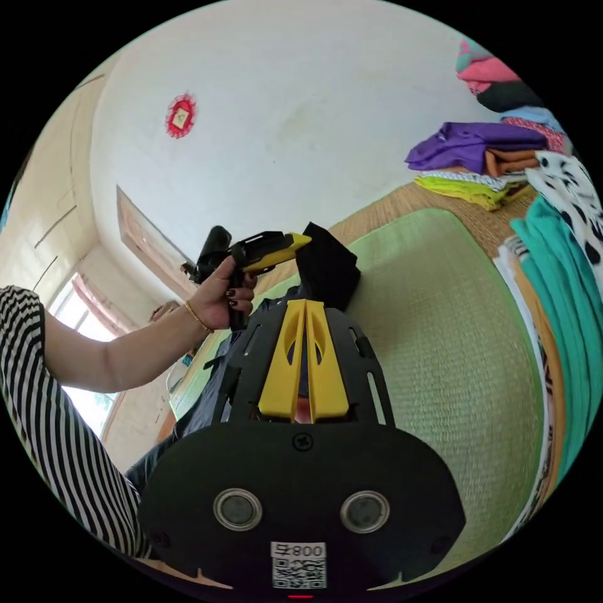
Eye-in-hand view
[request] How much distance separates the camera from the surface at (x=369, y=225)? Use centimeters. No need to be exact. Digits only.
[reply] 50
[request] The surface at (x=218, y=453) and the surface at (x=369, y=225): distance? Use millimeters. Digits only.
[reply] 602
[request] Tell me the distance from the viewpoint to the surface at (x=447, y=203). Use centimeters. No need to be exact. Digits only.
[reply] 29
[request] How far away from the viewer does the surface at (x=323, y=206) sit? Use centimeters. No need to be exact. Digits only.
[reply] 69
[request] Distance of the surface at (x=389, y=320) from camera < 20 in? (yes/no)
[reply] Yes
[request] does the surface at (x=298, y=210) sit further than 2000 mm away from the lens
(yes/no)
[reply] No
